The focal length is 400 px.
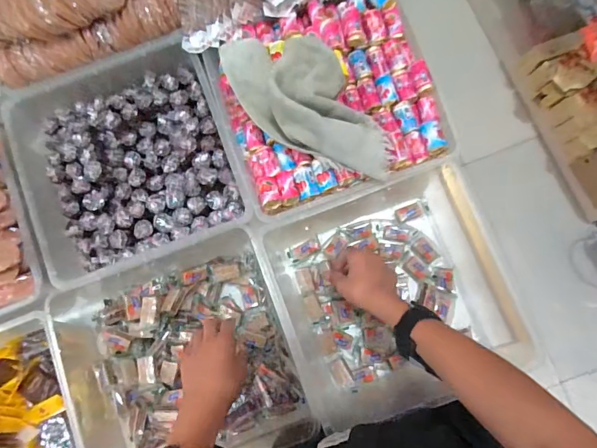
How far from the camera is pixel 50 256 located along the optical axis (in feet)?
1.80

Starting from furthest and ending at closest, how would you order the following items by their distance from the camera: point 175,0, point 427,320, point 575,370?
point 575,370, point 175,0, point 427,320

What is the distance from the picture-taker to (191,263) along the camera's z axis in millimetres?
631

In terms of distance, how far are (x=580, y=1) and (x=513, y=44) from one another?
0.31 metres

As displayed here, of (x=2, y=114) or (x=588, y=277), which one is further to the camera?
(x=588, y=277)

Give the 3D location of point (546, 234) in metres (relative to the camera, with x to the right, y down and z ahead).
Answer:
(0.756, 0.033, 1.204)

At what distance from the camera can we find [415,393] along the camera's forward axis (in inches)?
22.54

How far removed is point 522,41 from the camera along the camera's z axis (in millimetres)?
1161

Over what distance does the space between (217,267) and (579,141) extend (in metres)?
1.00

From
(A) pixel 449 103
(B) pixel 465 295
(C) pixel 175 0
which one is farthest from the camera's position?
(A) pixel 449 103

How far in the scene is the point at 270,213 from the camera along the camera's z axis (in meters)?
0.54

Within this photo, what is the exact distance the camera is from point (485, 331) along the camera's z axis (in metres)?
0.59

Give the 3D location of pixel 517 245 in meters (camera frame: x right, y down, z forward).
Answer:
(0.686, 0.068, 1.243)

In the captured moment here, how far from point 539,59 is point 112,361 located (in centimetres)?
120.3

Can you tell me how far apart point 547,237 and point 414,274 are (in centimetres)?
82.4

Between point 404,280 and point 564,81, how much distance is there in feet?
2.53

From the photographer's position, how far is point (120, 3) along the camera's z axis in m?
0.52

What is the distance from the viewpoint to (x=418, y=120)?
0.56m

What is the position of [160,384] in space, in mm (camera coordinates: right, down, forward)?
(-198, 231, 571)

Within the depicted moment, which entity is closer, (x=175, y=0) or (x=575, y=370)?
(x=175, y=0)

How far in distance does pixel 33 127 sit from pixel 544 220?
1299 mm

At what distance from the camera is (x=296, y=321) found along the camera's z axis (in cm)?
61.7

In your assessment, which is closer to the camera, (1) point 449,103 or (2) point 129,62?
(2) point 129,62
